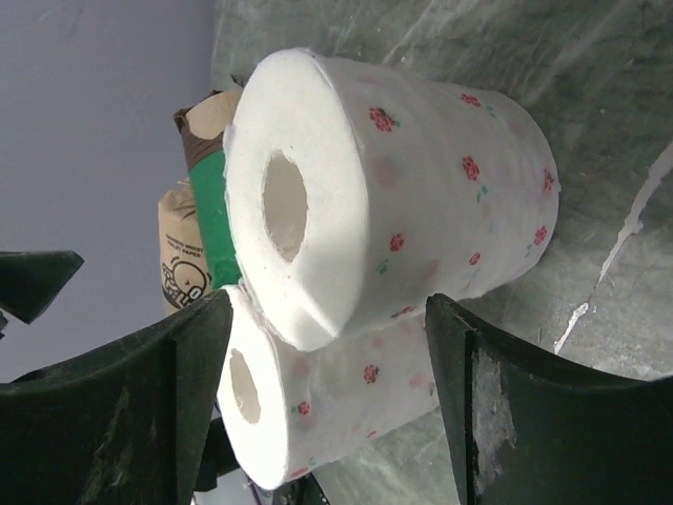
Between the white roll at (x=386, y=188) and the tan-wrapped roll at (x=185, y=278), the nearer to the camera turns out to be the white roll.
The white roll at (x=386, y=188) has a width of 9 centimetres.
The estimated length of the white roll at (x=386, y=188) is 15 centimetres.
